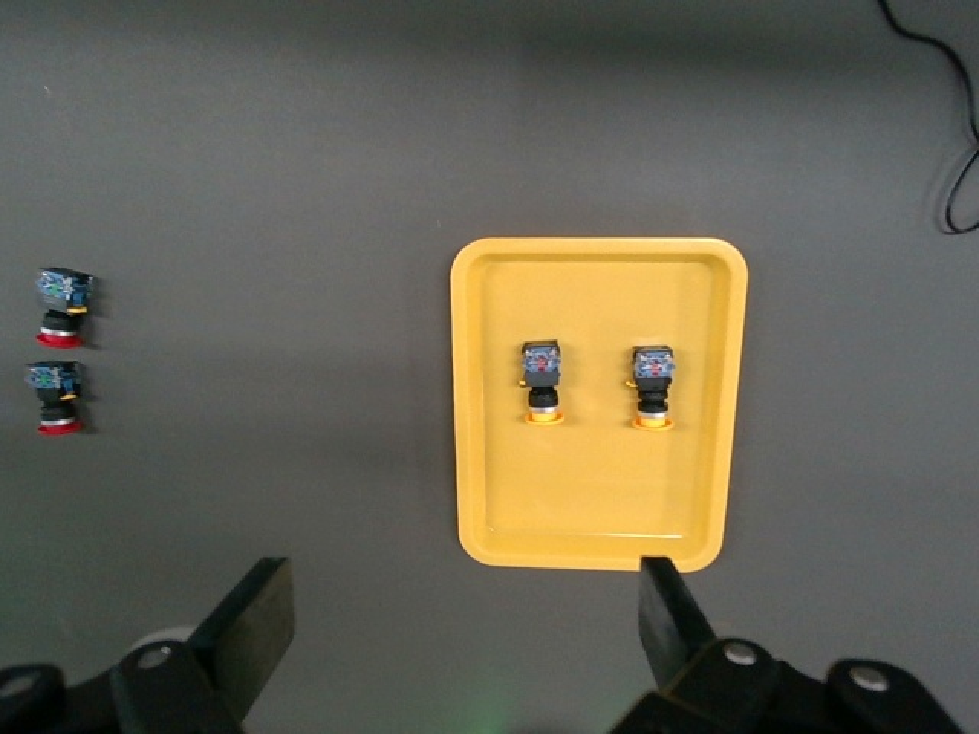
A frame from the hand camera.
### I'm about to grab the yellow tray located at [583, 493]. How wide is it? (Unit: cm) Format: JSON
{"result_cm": 26.3}

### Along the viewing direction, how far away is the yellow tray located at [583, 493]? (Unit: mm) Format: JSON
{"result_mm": 614}

